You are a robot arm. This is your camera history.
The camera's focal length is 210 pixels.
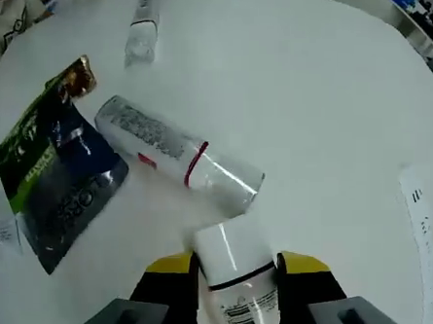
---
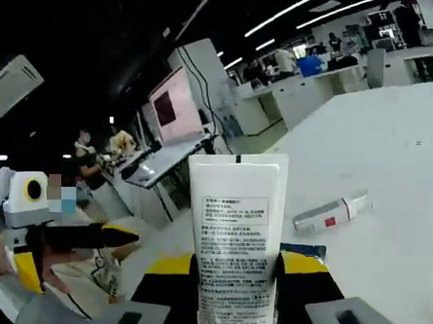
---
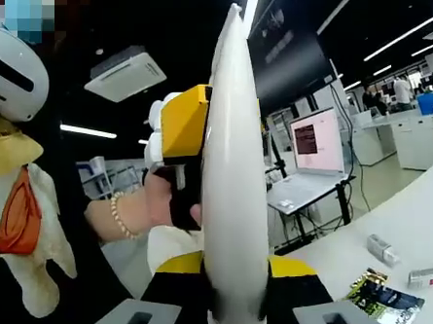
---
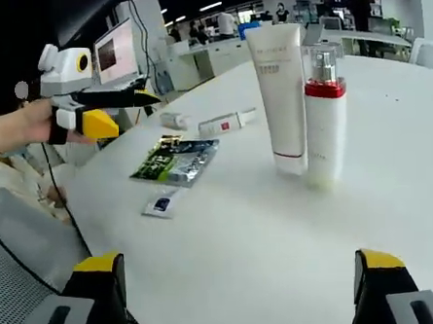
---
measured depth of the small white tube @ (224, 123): 40.5 centimeters
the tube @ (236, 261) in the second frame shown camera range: 9.7 centimeters
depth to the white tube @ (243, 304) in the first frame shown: 10.2 centimeters
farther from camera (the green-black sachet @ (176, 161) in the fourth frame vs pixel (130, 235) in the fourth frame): the green-black sachet @ (176, 161) in the fourth frame
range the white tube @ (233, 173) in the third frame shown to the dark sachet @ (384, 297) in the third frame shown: 39.7 centimeters
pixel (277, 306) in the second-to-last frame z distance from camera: 5.9 centimeters
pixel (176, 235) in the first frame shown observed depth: 13.0 centimeters
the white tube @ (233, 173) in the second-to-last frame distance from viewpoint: 7.6 centimeters
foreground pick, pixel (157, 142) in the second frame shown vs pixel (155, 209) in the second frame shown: pixel (157, 142) in the second frame shown
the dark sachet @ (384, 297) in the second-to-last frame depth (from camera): 21.0 centimeters
